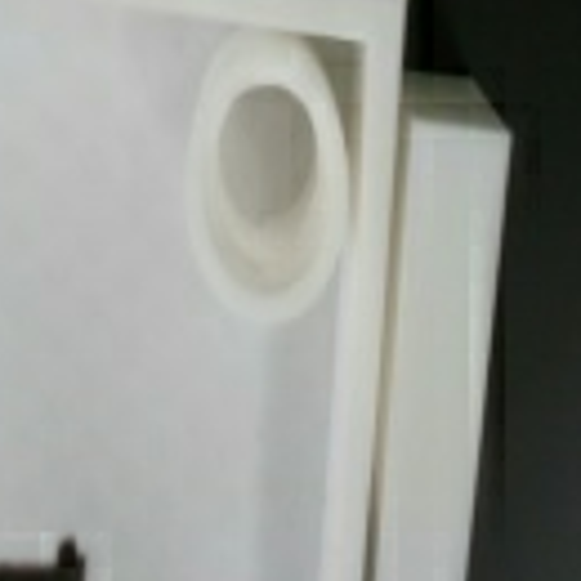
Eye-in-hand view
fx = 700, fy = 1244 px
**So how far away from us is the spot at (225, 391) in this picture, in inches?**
It's 7.2 inches away.

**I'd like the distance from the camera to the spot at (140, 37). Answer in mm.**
I'd say 164 millimeters.

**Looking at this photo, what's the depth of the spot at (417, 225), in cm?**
I'd say 14.8 centimeters.

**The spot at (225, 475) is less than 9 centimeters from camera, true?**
No

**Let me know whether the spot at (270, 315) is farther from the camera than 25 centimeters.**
No

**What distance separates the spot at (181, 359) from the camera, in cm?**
I'd estimate 18.0 centimeters.

